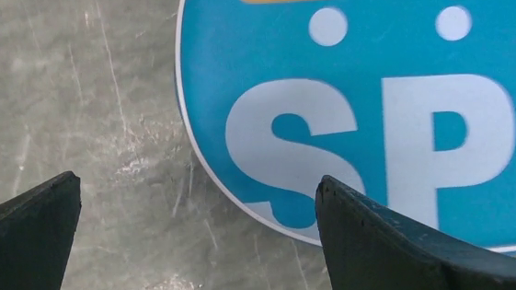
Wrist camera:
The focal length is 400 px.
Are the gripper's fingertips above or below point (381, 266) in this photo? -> above
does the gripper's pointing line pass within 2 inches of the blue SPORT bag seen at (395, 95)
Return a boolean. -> false
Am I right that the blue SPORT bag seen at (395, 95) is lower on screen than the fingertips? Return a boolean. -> false
